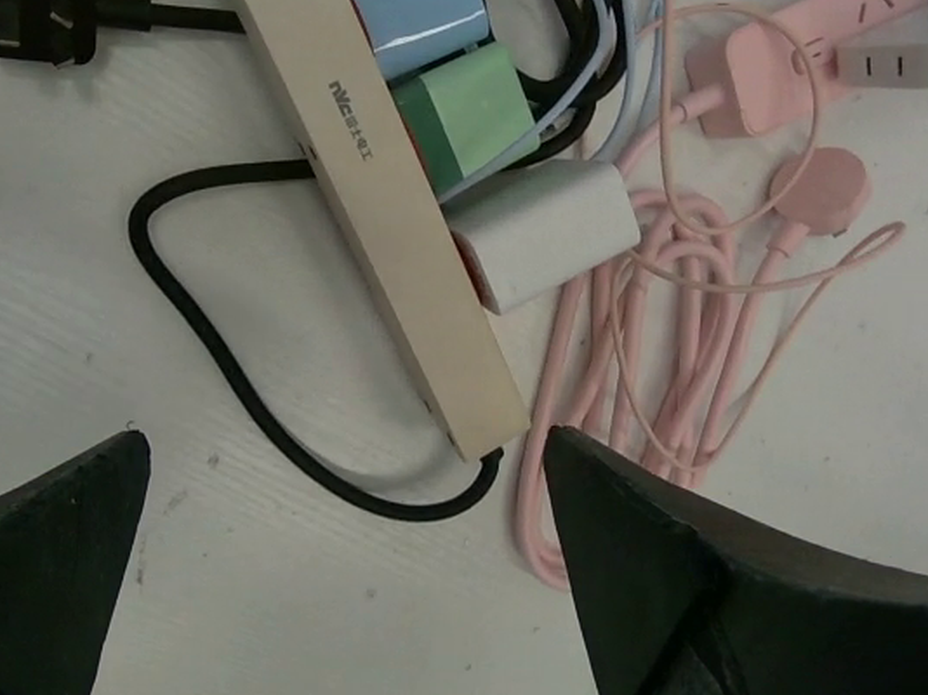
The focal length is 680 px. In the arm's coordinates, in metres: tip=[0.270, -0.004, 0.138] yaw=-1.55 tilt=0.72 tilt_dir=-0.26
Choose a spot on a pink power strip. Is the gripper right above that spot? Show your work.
Pink power strip: at (753, 61)
Spot straight below the gripper: (284, 342)
Offset right in the image ~ 0.184 m
Offset up in the image ~ 0.111 m
Image right, in the arm's axes = (cos(yaw), sin(yaw)) = (cos(-1.55), sin(-1.55)) = (0.021, -1.000)
Image up, in the arm's axes = (-sin(yaw), cos(yaw)) = (1.000, 0.021)
Move = offset right * image right + offset up * image up = 0.184 * (0.021, -1.000) + 0.111 * (1.000, 0.021) = (0.115, -0.182) m
Goal = tip + move = (0.270, -0.004) + (0.115, -0.182) = (0.385, -0.186) m
Distance to move = sqrt(0.115**2 + (-0.182)**2) = 0.215 m
Lined up (within 0.02 m)? 0.215 >= 0.02, so no
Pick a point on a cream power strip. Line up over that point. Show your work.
Cream power strip: at (301, 25)
Spot straight below the gripper: (284, 342)
Offset right in the image ~ 0.000 m
Offset up in the image ~ 0.103 m
Image right, in the arm's axes = (cos(yaw), sin(yaw)) = (cos(-1.55), sin(-1.55)) = (0.021, -1.000)
Image up, in the arm's axes = (-sin(yaw), cos(yaw)) = (1.000, 0.021)
Move = offset right * image right + offset up * image up = 0.000 * (0.021, -1.000) + 0.103 * (1.000, 0.021) = (0.103, 0.002) m
Goal = tip + move = (0.270, -0.004) + (0.103, 0.002) = (0.373, -0.002) m
Distance to move = sqrt(0.103**2 + 0.002**2) = 0.103 m
Lined up already (within 0.02 m)? 0.103 >= 0.02, so no
